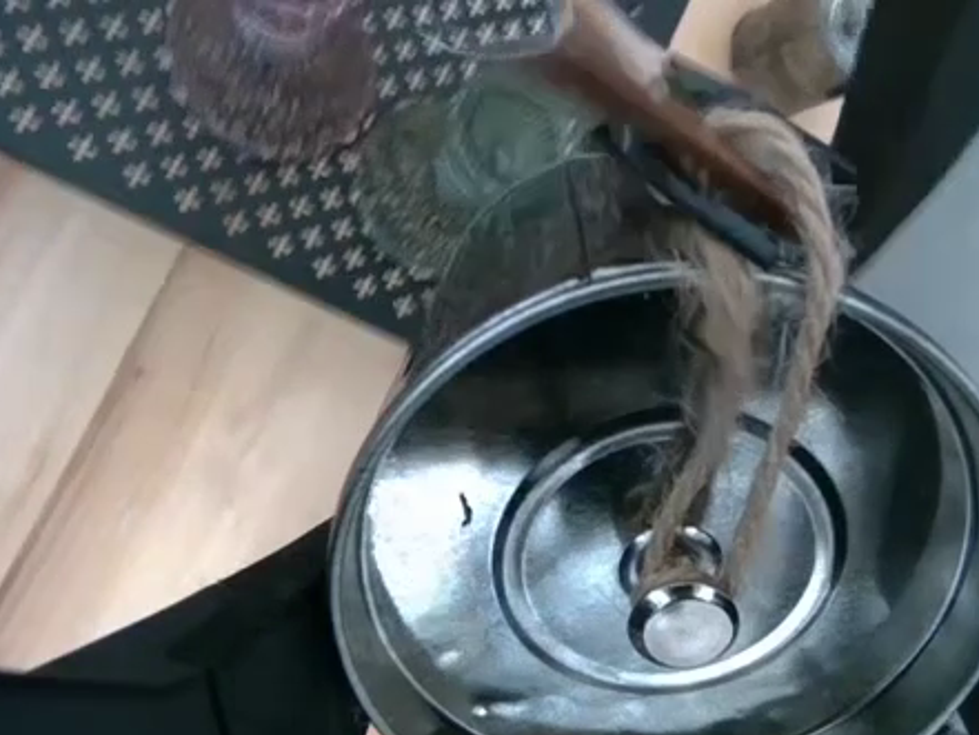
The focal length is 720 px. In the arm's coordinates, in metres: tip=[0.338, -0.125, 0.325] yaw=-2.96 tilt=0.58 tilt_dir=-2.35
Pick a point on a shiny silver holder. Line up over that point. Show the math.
Shiny silver holder: pixel (655, 554)
Going straight down, the gripper lands at: (662, 532)
Error right in the image ≈ -0.014 m
Error up in the image ≈ 0.002 m
Image right, in the arm's axes = (cos(yaw), sin(yaw)) = (cos(-2.96), sin(-2.96)) = (-0.984, -0.181)
Image up, in the arm's axes = (-sin(yaw), cos(yaw)) = (0.181, -0.984)
Move = error right · image right + error up · image up = -0.014 · (-0.984, -0.181) + 0.002 · (0.181, -0.984) = (0.014, 0.001) m
Goal = tip + move = (0.338, -0.125) + (0.014, 0.001) = (0.352, -0.124) m
Length of the move = √(0.014² + 0.001²) = 0.014 m
Lined up to begin with (within 0.02 m)? 0.014 < 0.02, so yes
